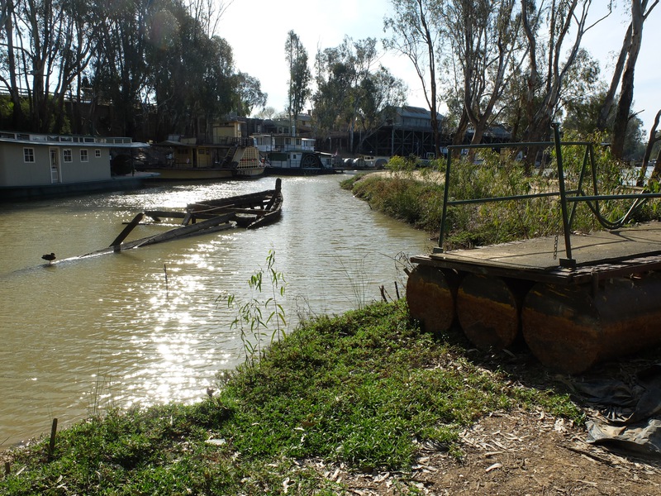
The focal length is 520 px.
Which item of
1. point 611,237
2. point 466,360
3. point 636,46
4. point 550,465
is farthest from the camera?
point 636,46

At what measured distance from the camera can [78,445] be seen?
4078 mm

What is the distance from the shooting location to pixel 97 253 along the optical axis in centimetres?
1440

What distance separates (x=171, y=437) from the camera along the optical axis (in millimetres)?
4254

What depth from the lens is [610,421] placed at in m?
4.01

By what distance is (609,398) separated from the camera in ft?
14.1

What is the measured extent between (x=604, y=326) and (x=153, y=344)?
5901 mm

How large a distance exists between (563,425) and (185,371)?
4.46 meters

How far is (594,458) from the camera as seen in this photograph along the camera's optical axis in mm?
3631

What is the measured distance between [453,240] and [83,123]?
4586cm

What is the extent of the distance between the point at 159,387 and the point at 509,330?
401 centimetres

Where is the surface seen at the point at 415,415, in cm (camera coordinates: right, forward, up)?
(69, 427, -136)

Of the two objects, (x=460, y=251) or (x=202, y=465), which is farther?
(x=460, y=251)

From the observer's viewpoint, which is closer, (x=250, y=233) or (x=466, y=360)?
(x=466, y=360)

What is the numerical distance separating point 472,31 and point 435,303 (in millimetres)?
27422

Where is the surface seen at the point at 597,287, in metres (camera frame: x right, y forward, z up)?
(2.35, 4.62, -0.35)

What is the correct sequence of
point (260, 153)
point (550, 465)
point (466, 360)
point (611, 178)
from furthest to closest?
point (260, 153)
point (611, 178)
point (466, 360)
point (550, 465)

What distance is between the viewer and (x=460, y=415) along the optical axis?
4.23 metres

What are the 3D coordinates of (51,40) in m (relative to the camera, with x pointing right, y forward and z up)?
(-20.08, 37.75, 14.90)

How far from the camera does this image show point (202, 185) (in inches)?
1831

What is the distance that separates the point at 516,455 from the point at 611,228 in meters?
5.28

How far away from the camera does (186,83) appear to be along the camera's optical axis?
2053 inches

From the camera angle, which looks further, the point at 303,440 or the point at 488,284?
the point at 488,284
